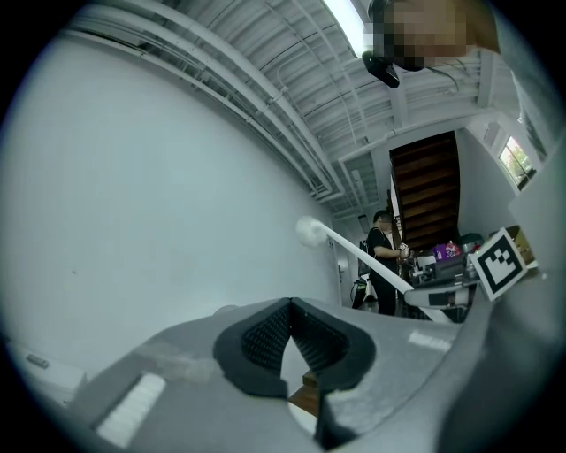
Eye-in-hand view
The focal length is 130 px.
Say how far the spot at column 299, row 181 is from the spot at column 182, row 227. Answer in metres.
approximately 1.76m
What distance is the spot at column 299, row 181 from the camera at, in metres?
approximately 2.00m
Need to know the nearer one: the spot at column 182, row 227 or the spot at column 249, row 290.
the spot at column 182, row 227
Along the viewing direction, how far away is the spot at column 318, row 118, in metres?
approximately 1.34m
What depth does the camera see the spot at column 217, row 288 at, in metres?
approximately 0.62m
